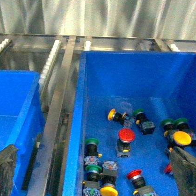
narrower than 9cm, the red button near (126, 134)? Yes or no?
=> yes
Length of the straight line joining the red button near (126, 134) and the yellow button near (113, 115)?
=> Just about 12.0cm.
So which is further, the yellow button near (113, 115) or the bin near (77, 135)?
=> The yellow button is the farther one.
